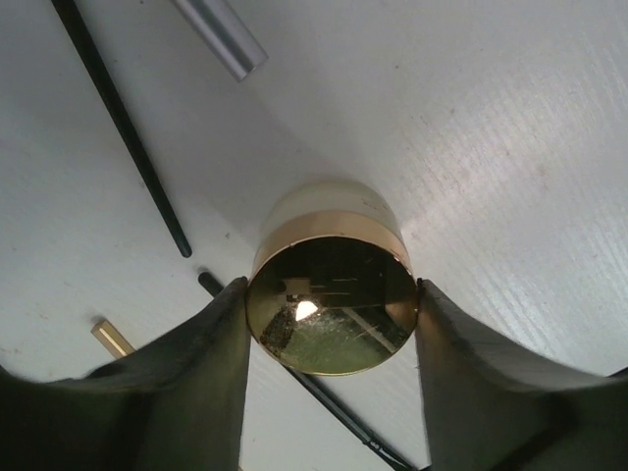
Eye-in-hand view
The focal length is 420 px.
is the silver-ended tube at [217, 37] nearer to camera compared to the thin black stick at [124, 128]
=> yes
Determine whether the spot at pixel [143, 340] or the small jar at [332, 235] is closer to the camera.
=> the small jar at [332, 235]
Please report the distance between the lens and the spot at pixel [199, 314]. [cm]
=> 11.0 cm
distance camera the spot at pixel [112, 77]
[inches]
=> 5.8 in
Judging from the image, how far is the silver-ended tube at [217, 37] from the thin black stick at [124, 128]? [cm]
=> 4.8 cm
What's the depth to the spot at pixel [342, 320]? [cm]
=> 13.3 cm
